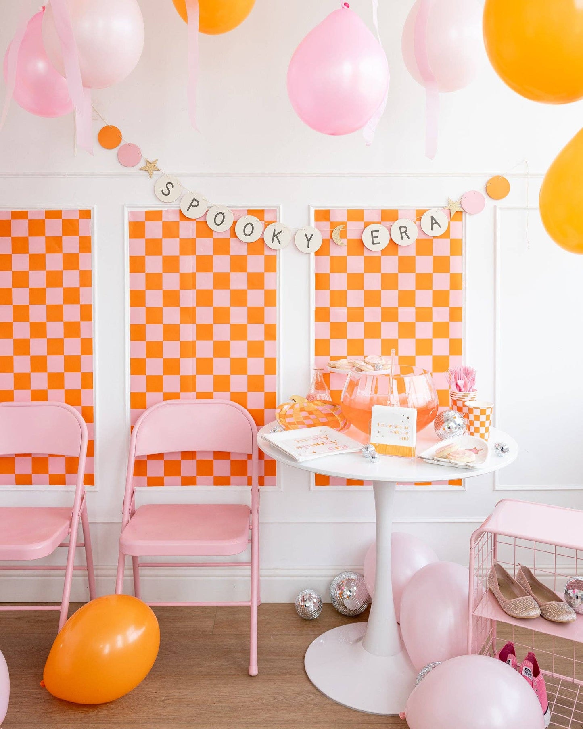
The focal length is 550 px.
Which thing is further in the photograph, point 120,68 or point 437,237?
point 437,237

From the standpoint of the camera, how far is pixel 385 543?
1.92m

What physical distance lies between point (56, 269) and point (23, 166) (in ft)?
1.50

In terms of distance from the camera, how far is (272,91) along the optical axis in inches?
91.7

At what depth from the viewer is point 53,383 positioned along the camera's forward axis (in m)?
2.42

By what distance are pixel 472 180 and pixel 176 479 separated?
1840mm

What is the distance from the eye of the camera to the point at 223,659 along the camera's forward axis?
2047 millimetres

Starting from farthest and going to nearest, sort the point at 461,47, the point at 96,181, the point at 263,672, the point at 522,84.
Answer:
the point at 96,181, the point at 263,672, the point at 461,47, the point at 522,84

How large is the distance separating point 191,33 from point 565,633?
79.2 inches

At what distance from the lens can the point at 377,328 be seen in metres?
2.40

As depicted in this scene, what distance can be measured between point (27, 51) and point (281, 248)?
1.12 m

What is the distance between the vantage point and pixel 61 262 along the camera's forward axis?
7.84 ft

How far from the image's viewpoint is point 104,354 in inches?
94.9

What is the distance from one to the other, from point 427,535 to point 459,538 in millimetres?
142

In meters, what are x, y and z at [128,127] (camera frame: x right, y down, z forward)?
(-0.70, -1.01, 2.34)

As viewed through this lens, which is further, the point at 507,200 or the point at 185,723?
the point at 507,200

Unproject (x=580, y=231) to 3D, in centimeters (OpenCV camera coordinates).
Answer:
(76, -35, 145)

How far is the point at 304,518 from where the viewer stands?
8.04 feet

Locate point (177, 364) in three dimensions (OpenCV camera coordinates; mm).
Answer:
(-501, -2, 2412)

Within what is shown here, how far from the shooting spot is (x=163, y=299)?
240 centimetres

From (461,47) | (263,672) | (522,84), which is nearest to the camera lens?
(522,84)

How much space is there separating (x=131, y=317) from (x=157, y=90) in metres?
0.97

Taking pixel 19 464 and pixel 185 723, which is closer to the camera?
pixel 185 723
